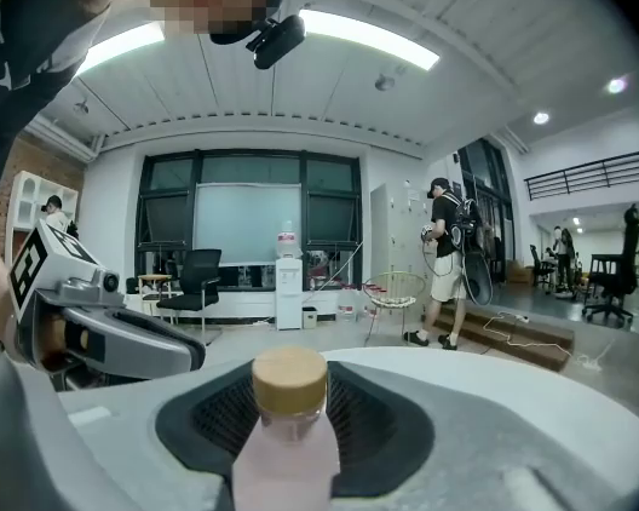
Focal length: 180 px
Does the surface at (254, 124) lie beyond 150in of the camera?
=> No.
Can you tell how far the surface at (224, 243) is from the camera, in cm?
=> 245.9cm.
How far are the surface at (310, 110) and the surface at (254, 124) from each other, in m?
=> 0.792m.
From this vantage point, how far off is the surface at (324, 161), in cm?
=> 293.2cm.
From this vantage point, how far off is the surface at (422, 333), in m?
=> 1.640m.
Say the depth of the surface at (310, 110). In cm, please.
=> 220.8cm.
